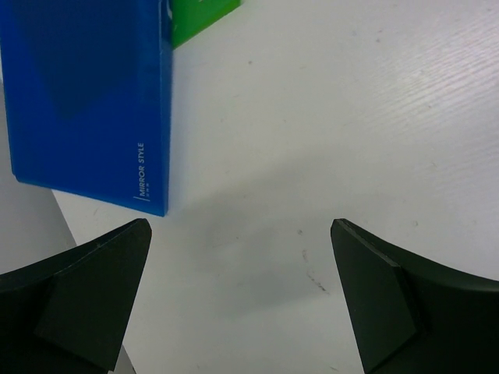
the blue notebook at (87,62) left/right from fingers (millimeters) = left by 157
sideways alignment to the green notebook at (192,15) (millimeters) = left by 45
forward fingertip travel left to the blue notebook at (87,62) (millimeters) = 207
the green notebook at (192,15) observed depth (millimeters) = 262
